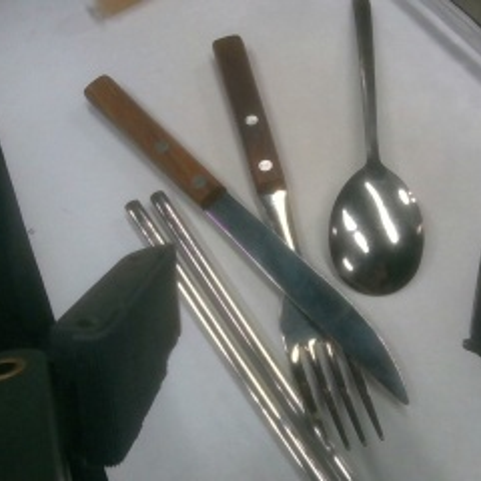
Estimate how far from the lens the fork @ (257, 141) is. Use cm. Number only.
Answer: 19.4
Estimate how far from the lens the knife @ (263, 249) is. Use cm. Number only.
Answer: 17.6
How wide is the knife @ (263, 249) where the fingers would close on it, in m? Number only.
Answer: 0.013
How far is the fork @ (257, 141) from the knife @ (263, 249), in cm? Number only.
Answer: 5.2
